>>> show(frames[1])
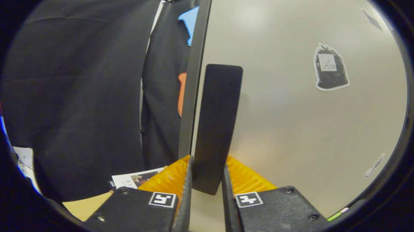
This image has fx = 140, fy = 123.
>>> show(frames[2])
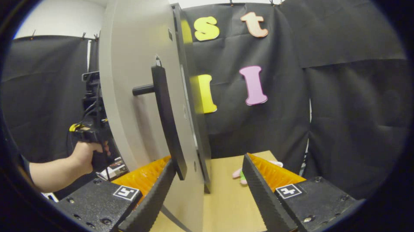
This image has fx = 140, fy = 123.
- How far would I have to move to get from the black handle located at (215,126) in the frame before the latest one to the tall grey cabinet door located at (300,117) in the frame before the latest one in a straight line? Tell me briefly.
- About 8.4 cm.
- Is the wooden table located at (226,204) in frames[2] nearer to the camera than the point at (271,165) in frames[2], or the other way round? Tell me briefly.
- The point at (271,165) in frames[2] is closest.
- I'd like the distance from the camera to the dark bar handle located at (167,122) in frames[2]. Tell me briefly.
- Maybe 12.5 cm.
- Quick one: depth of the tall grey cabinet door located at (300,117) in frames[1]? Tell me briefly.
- I'd estimate 11.4 cm.
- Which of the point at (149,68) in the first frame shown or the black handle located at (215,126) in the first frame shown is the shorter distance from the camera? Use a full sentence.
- That's the black handle located at (215,126) in the first frame shown.
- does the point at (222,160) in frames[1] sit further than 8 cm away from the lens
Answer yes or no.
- yes
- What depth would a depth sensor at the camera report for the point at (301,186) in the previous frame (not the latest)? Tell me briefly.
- Roughly 12.0 cm from the viewpoint.
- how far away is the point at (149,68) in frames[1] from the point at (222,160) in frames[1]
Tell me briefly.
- Around 94.8 cm, point to point.
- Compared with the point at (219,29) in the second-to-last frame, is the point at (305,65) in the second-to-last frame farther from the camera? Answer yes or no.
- no
